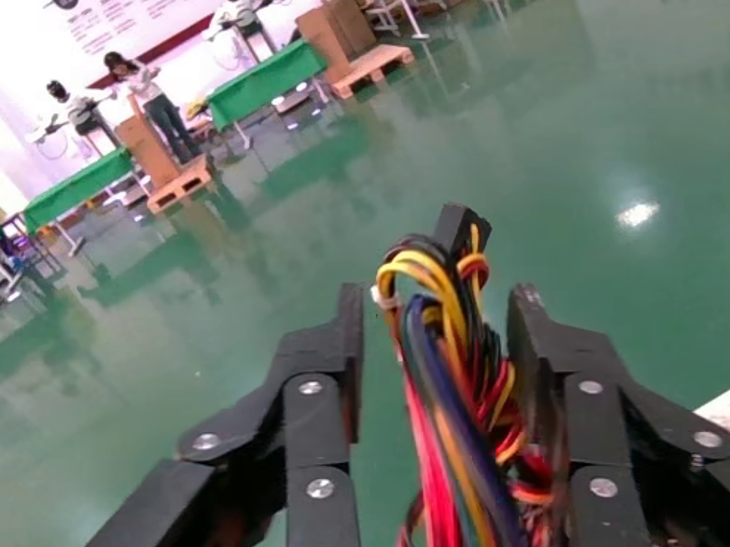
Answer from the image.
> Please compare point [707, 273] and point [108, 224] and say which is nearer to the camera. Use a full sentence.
In the depth comparison of point [707, 273] and point [108, 224], the closer one is point [707, 273].
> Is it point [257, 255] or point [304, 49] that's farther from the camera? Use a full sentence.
Seen from the camera, of point [257, 255] and point [304, 49] the further one is point [304, 49].
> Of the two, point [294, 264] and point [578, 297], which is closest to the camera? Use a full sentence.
Checking point [294, 264] against point [578, 297], the one with less depth is point [578, 297].
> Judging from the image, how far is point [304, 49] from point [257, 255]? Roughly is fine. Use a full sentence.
From point [304, 49] to point [257, 255] it is 10 ft.
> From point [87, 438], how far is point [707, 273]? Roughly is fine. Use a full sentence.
Going straight from point [87, 438] to point [707, 273] covers 8 ft.
